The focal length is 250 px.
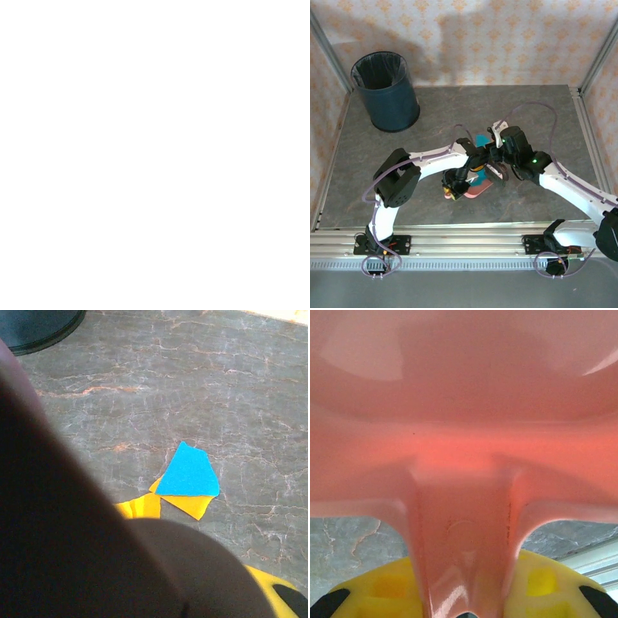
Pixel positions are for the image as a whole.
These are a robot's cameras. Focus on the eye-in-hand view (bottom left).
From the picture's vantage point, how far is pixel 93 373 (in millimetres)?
387

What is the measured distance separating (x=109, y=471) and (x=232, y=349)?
282 mm

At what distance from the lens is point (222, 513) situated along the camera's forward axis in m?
0.282

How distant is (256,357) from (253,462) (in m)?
0.190

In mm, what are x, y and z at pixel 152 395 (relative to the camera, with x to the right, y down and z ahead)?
(-2, -99, 363)

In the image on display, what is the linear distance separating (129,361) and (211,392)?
0.141 meters

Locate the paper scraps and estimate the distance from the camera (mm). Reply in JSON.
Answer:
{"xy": [187, 474], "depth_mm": 305}

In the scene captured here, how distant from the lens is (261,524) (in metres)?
0.275

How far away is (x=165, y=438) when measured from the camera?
0.329 m

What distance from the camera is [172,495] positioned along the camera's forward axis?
0.292 meters

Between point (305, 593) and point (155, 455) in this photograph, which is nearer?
point (305, 593)

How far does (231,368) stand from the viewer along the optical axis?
15.10 inches

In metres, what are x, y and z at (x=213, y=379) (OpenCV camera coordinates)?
(0.089, -0.126, 0.374)

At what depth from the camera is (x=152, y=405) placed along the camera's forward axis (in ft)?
1.163

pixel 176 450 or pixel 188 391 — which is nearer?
pixel 176 450

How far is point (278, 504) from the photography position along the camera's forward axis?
0.285m

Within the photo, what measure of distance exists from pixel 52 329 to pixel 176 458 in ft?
0.995

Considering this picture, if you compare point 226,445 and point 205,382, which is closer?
point 226,445
